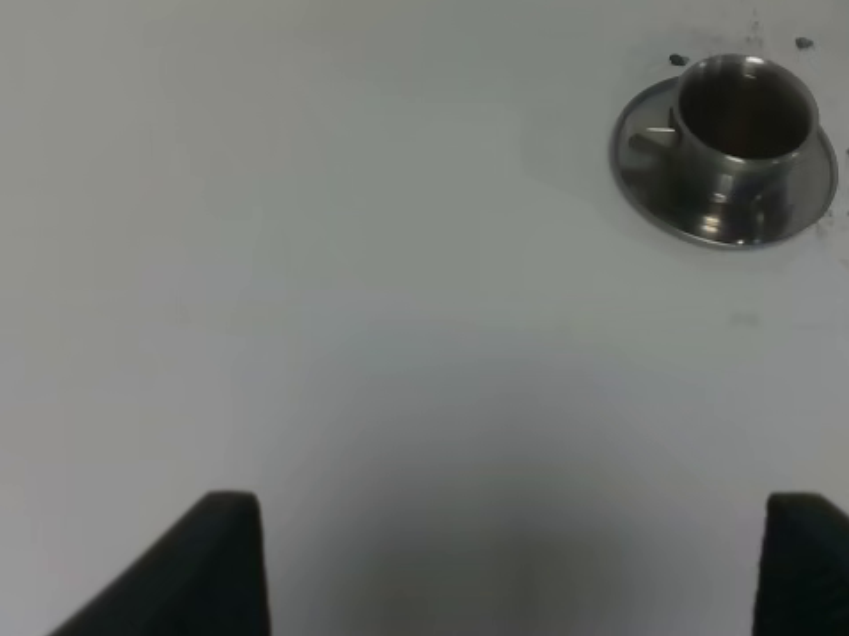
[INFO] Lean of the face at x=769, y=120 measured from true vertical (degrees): 54
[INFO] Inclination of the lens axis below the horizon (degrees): 59
